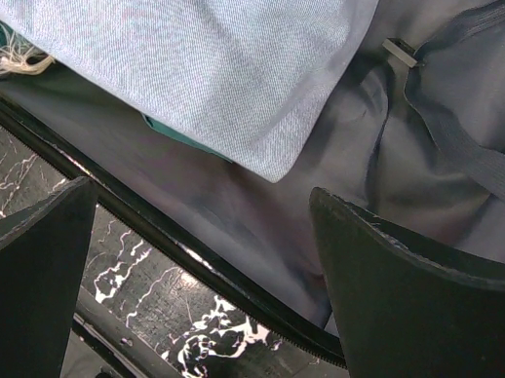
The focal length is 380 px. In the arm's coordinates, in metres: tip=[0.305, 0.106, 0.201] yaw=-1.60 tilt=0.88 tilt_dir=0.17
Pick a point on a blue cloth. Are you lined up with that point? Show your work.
Blue cloth: at (181, 8)
Where the gripper would land if lowered vertically: (249, 170)
Error right in the picture ≈ -0.029 m
Error up in the picture ≈ 0.102 m
Picture right, in the arm's axes = (cos(yaw), sin(yaw)) = (cos(-1.60), sin(-1.60)) = (-0.029, -1.000)
Picture up, in the arm's axes = (-sin(yaw), cos(yaw)) = (1.000, -0.029)
Move = error right × picture right + error up × picture up = -0.029 × (-0.029, -1.000) + 0.102 × (1.000, -0.029) = (0.103, 0.026) m
New position = tip + move = (0.305, 0.106) + (0.103, 0.026) = (0.408, 0.132) m
Length of the move = √(0.103² + 0.026²) = 0.106 m
Lined up (within 0.02 m)? 0.106 ≥ 0.02, so no
